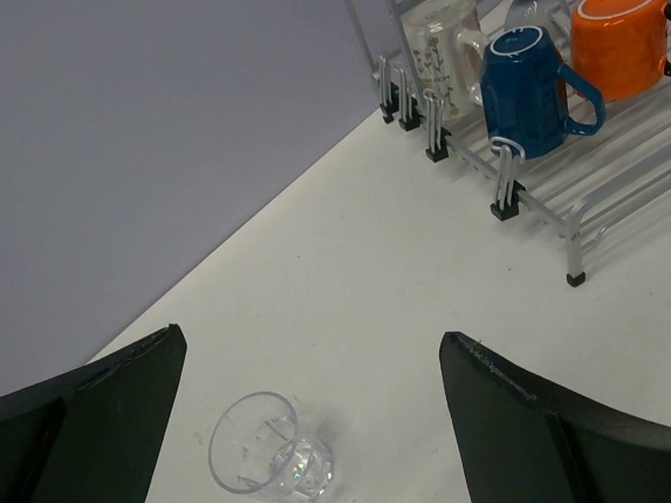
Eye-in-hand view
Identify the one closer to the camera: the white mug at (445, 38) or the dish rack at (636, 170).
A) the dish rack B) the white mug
A
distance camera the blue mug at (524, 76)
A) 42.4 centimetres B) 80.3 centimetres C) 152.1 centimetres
A
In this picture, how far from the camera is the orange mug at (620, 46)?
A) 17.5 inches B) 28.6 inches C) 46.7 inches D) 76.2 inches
A
